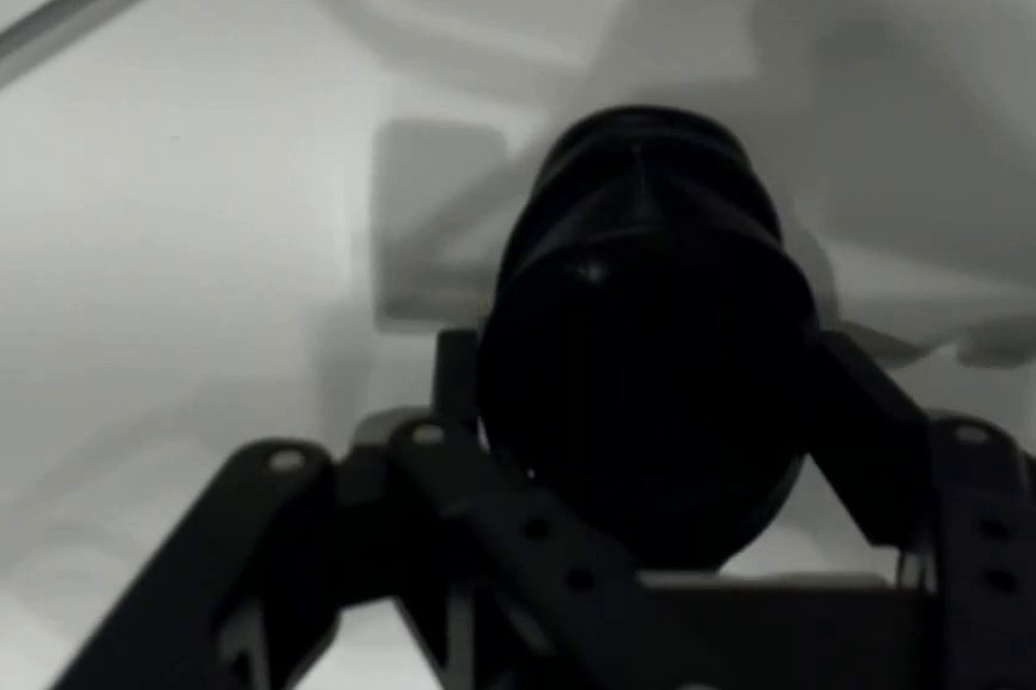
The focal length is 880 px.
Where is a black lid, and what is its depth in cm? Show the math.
Location: (651, 292)
Opposite edges: (490, 313), (804, 358)
Apparent size = √((804 − 490)² + (358 − 313)²) = 317 px
Real size ≈ 5.0 cm
Distance from the camera = focal length × real size ÷ apparent size = 880 × 5.0 ÷ 317 = 13.9 cm
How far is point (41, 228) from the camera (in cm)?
17.6
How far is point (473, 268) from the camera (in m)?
0.17
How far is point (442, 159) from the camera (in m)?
0.17
